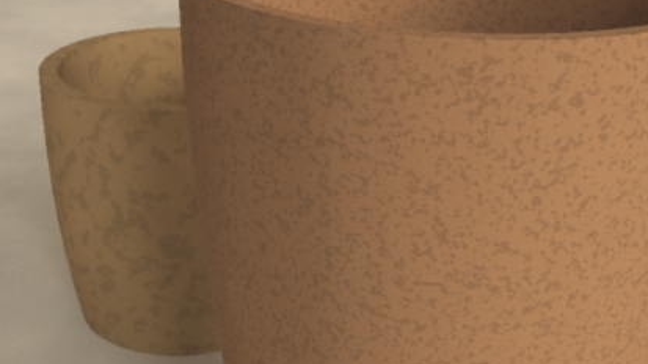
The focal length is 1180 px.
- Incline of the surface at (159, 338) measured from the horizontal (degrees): 78°
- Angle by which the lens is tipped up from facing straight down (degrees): 67°
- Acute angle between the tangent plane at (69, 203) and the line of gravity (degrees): 5°
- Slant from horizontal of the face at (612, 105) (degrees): 88°
